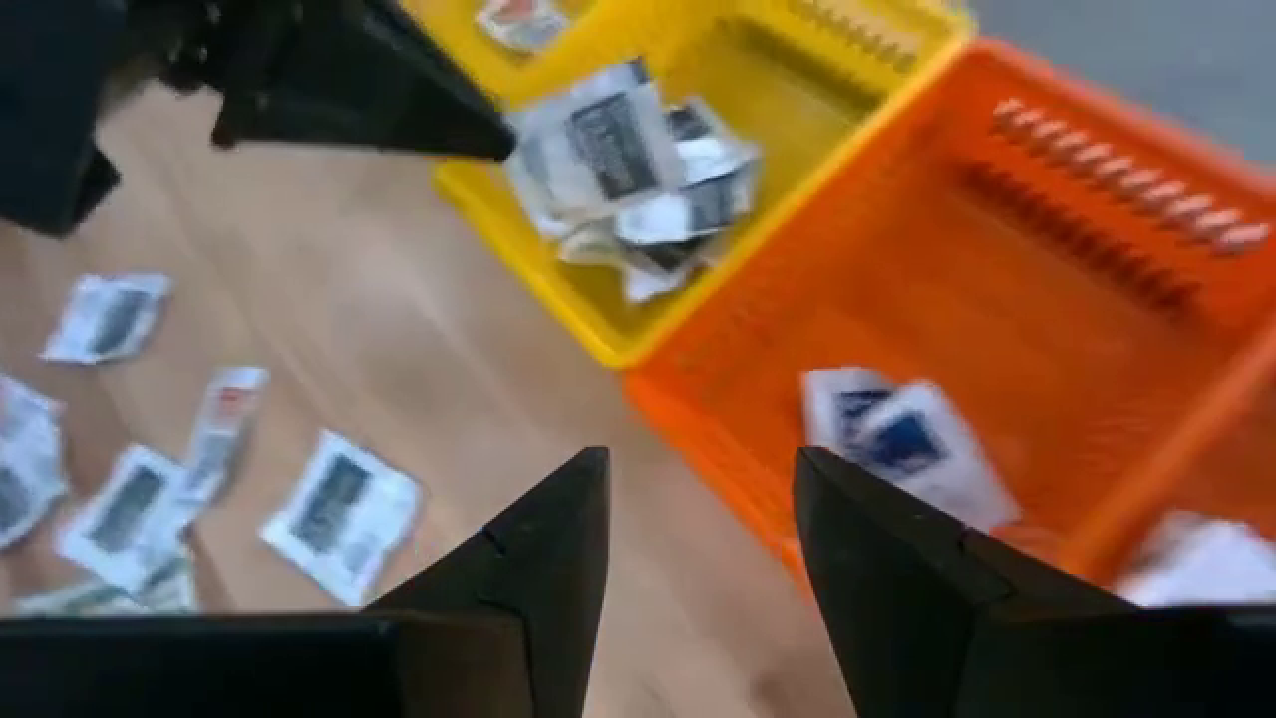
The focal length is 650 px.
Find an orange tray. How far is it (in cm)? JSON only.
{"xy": [1025, 258], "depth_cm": 22.1}
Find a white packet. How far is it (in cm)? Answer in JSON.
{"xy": [339, 527], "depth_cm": 25.6}
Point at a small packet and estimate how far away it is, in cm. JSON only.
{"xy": [116, 539], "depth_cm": 28.0}
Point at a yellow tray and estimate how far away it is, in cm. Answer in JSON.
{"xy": [808, 68], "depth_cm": 25.7}
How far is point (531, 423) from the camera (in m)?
0.252
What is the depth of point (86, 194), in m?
0.117
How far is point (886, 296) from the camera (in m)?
0.230
